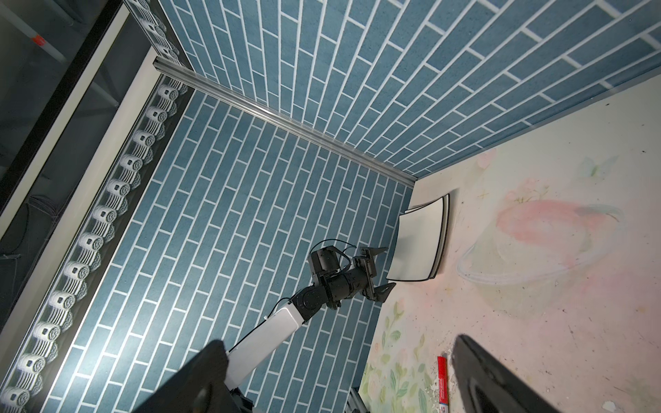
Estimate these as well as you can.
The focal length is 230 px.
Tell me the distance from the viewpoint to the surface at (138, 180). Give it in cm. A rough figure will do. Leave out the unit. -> 71
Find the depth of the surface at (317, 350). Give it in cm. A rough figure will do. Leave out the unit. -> 79
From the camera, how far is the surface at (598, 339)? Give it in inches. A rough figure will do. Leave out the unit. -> 11
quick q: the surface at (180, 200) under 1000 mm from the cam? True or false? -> true
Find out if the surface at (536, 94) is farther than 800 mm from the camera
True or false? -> false
